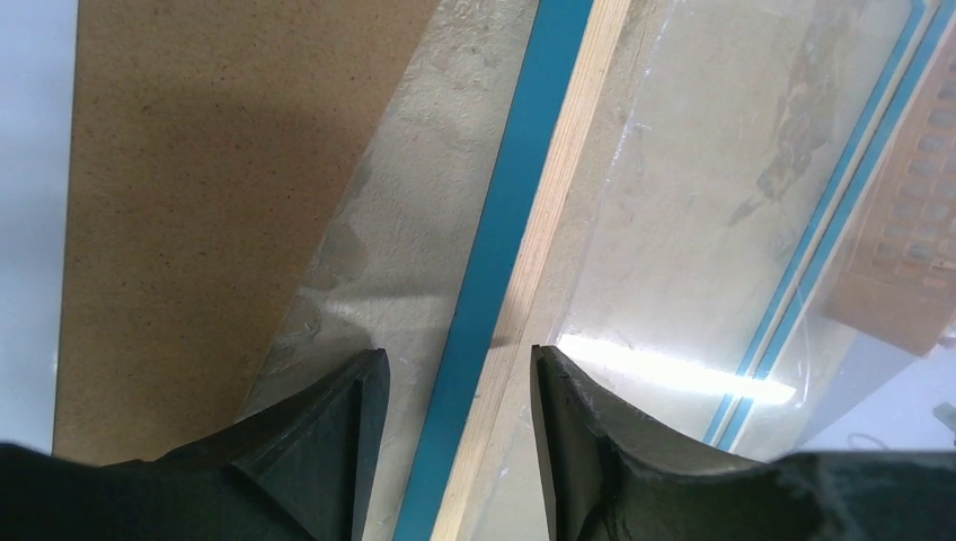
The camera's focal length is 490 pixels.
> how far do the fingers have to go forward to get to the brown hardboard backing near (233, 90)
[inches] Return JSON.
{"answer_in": 0.4}
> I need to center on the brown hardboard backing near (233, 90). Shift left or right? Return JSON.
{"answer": "left"}
